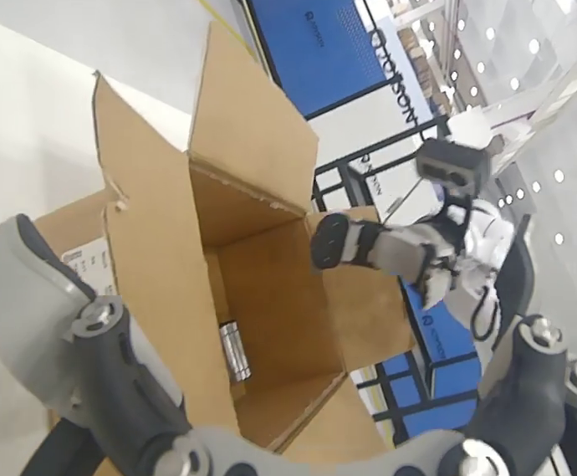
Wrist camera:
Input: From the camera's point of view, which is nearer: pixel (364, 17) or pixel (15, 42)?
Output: Pixel (15, 42).
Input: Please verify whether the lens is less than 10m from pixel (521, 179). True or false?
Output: True.
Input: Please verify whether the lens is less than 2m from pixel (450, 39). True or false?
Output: False.
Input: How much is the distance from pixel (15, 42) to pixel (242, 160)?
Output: About 0.27m apart.
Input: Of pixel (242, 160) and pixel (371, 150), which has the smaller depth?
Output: Closer: pixel (242, 160)
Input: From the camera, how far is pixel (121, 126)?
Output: 0.22m or so.
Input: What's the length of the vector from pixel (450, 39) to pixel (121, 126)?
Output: Estimated: 6.53m.
